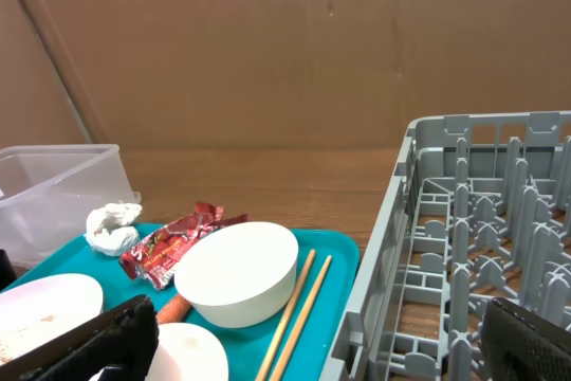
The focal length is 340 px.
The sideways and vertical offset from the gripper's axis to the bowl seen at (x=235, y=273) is 0.081 meters to the left and 0.139 meters down.
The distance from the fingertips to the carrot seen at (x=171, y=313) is 0.275 meters.
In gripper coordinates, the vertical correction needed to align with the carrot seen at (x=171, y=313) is 0.167 meters down.
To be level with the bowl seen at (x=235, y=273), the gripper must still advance 0.193 meters.
